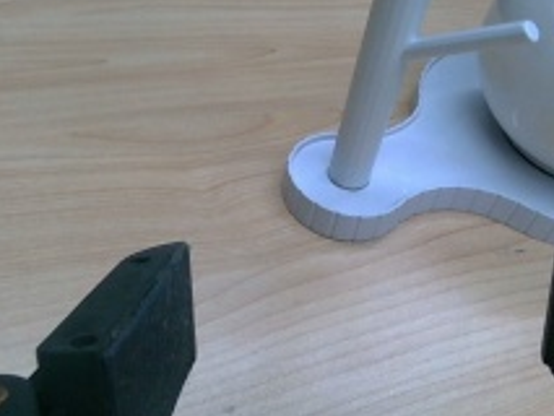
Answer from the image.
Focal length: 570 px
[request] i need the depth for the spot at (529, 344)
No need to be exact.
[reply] About 23 cm from the camera.
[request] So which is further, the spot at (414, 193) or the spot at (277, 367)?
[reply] The spot at (414, 193), it's more distant.
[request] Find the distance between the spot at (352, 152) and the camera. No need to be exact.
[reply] Maybe 25 cm.
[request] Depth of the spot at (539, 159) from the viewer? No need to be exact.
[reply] Maybe 27 cm.
